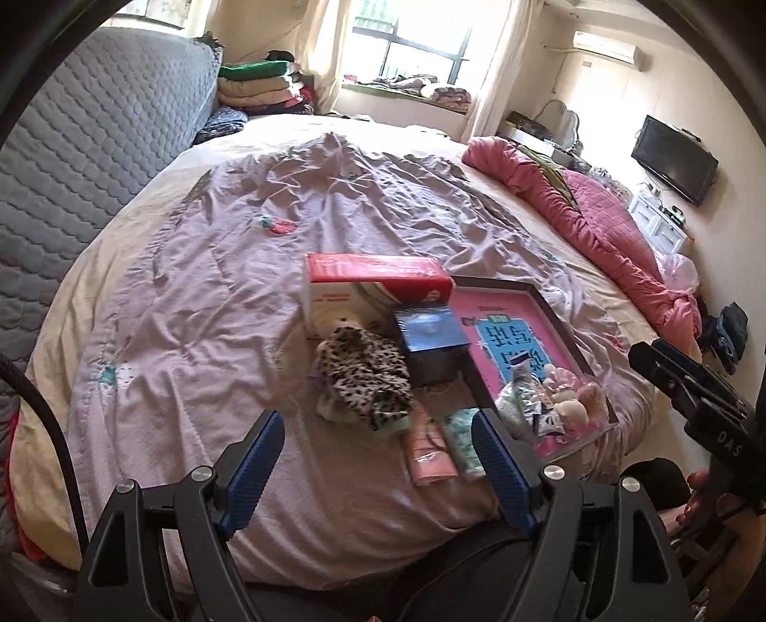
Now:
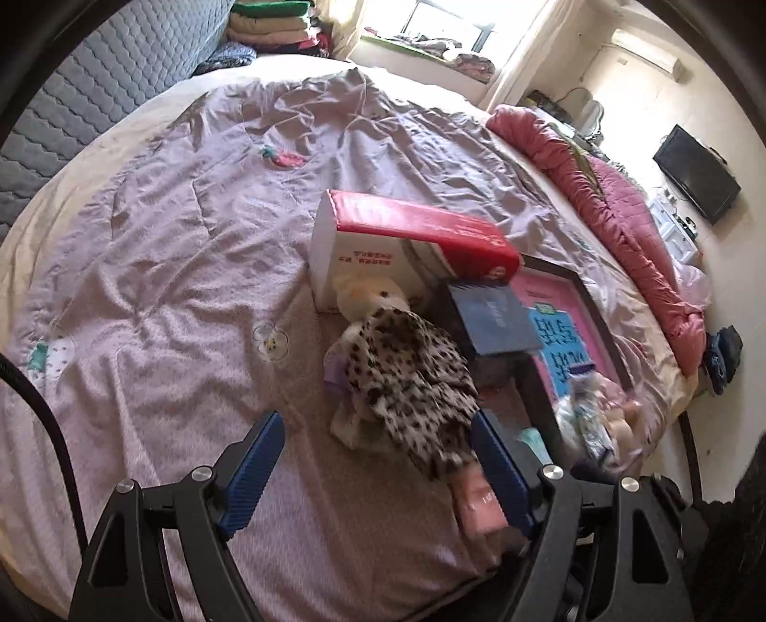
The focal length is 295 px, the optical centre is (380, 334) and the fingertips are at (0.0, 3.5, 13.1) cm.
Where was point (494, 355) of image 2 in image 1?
[422, 351]
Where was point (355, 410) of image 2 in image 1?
[331, 396]
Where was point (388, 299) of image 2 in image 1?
[346, 322]
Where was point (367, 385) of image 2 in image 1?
[331, 373]
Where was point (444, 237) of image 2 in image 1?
[385, 276]
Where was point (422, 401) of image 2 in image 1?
[363, 379]
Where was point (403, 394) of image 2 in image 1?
[352, 375]
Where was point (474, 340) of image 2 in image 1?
[408, 343]
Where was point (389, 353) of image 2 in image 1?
[346, 354]
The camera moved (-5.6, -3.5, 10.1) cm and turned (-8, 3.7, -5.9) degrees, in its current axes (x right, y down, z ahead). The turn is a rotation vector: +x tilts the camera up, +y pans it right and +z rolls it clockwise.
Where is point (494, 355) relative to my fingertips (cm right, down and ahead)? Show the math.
Match in image 1: (422, 351)
Lens distortion: small
Corrected for the turn = (422, 351) rotated by (8, -3.7, 5.9) degrees = (403, 313)
Parallax in x = 403 - 494 = -91 px
Pixels from centre = 403 - 380 = 23 px
Depth = (focal length * move right - pixels from centre * move ahead) / parallax = (295 * (-5.6) - 23 * 10.1) / (-91) = (-1652 - 232.3) / (-91) = -1884.3 / (-91) = 20.7 cm
Right of the camera ≈ 8.5 cm
Down from the camera ≈ 1.5 cm
From the fingertips = (right, down, depth) - fingertips = (8.5, 1.5, 20.7) - (0.0, 3.5, 13.1) = (8.5, -2.0, 7.6) cm
Between the fingers? no
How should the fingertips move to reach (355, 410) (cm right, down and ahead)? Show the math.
Match in image 1: (331, 396)
Lens distortion: small
Corrected for the turn = (331, 396) rotated by (8, -3.7, 5.9) degrees = (308, 348)
Parallax in y = 348 - 410 = -62 px
Pixels from centre = 348 - 334 = 14 px
Depth = (focal length * move down - pixels from centre * move ahead) / parallax = (295 * (-3.5) - 14 * 10.1) / (-62) = (-1032.5 - 141.4) / (-62) = -1173.9 / (-62) = 18.9 cm
Right of the camera = (x - centre x) * depth / focal length = (355 - 380) * 18.9 / 295 = -1.6 cm
Down from the camera = (y - centre y) * depth / focal length = (410 - 334) * 18.9 / 295 = 4.9 cm
From the fingertips = (right, down, depth) - fingertips = (-1.6, 4.9, 18.9) - (0.0, 3.5, 13.1) = (-1.6, 1.4, 5.8) cm
Between the fingers? no
